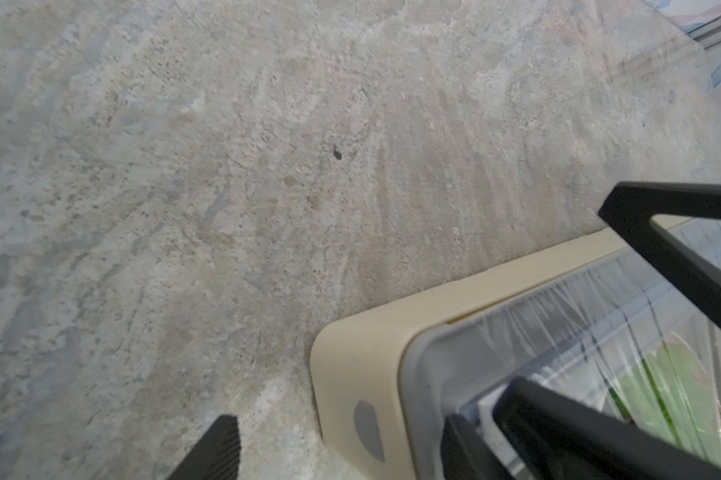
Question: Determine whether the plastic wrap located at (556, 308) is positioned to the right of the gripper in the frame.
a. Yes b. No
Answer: a. Yes

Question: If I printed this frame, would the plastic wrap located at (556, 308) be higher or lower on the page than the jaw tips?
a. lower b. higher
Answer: b. higher

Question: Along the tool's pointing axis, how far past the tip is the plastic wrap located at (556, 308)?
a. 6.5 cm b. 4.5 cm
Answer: b. 4.5 cm

